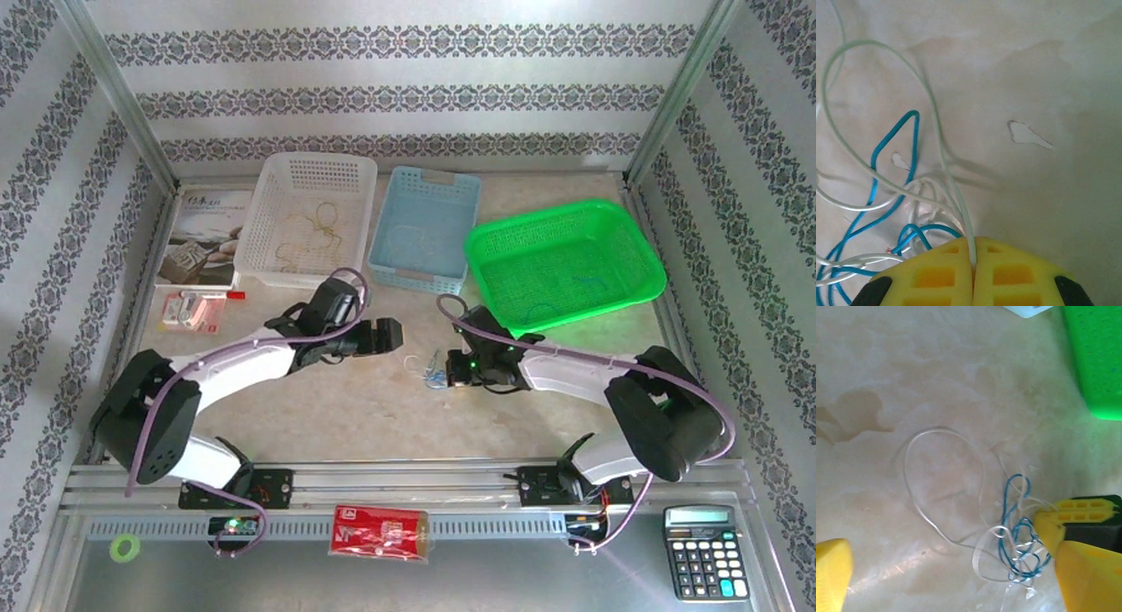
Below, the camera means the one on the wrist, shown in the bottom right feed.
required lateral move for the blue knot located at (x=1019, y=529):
right
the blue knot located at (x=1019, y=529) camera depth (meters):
0.220
